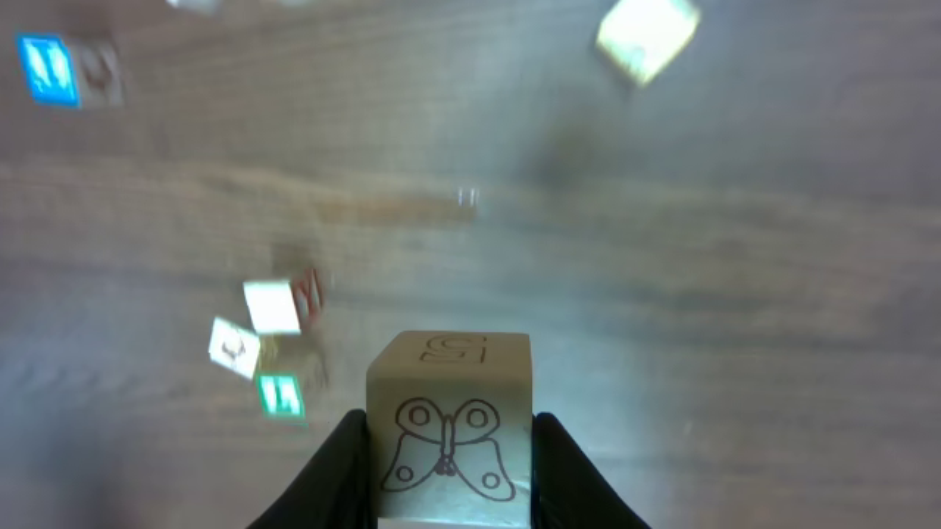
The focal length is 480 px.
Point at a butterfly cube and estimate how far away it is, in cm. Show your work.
Location: (449, 379)
Edge pixels: (369, 427), (529, 430)
Apparent size = √((529 − 369)² + (430 − 427)²) = 160 px
Actual size ≈ 2.9 cm
Depth = focal length × actual size ÷ apparent size = 480 × 2.9 ÷ 160 = 8.7 cm
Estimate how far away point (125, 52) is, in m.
0.274
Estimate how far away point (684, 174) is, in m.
0.235
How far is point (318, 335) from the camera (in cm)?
31.1
